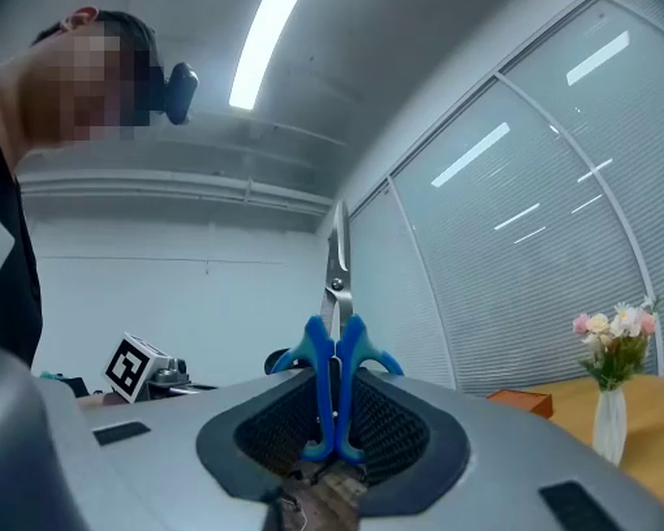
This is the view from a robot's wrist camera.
<question>Determine whether the point at (x=471, y=160) is positioned at a distance of less than 50 centimetres from the camera.</question>
<answer>no</answer>
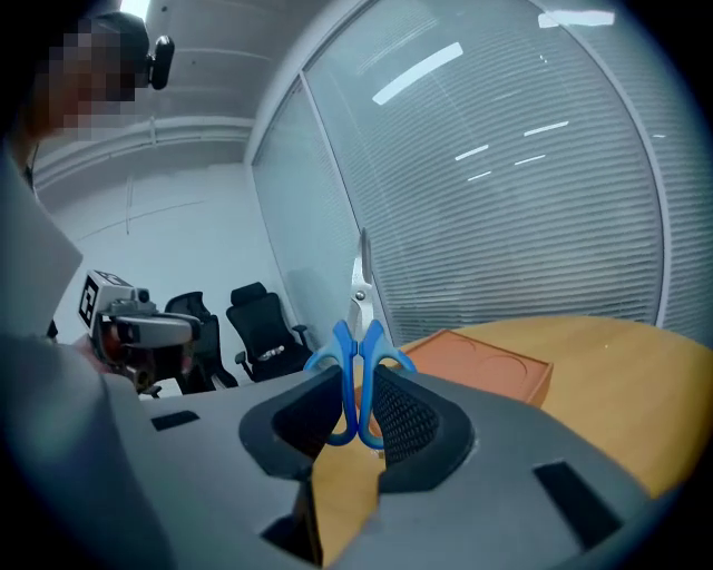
<question>Determine whether the container at (x=480, y=369) is positioned at a distance of less than 12 centimetres from the camera.</question>
<answer>no</answer>
